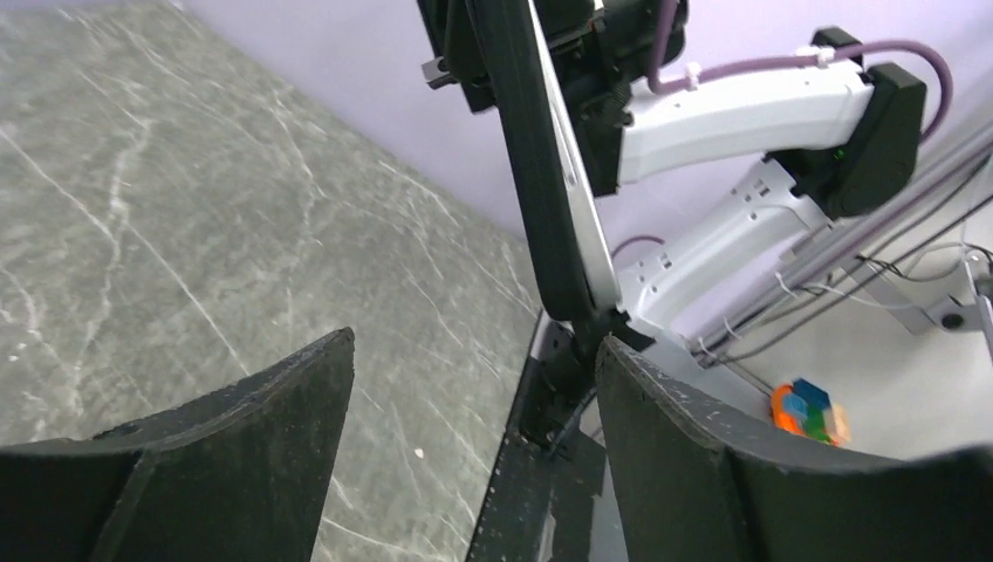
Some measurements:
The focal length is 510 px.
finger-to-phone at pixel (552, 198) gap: 5.1 cm
